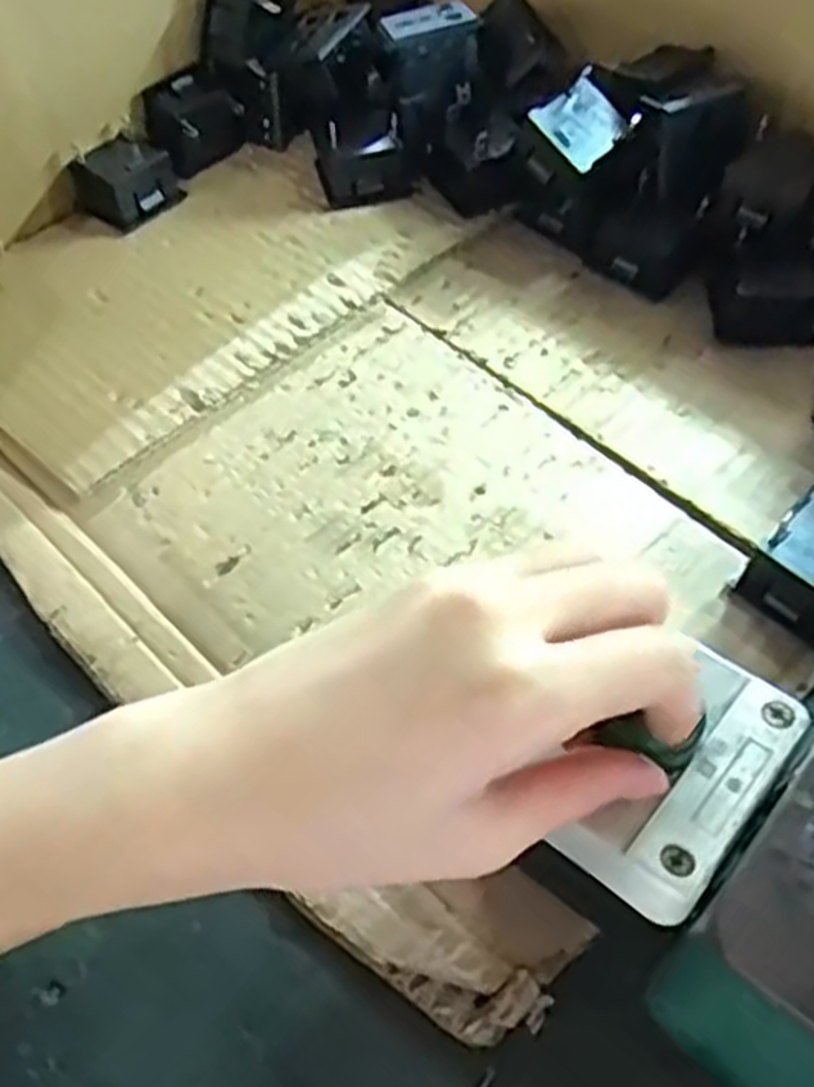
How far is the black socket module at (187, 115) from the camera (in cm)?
49.3
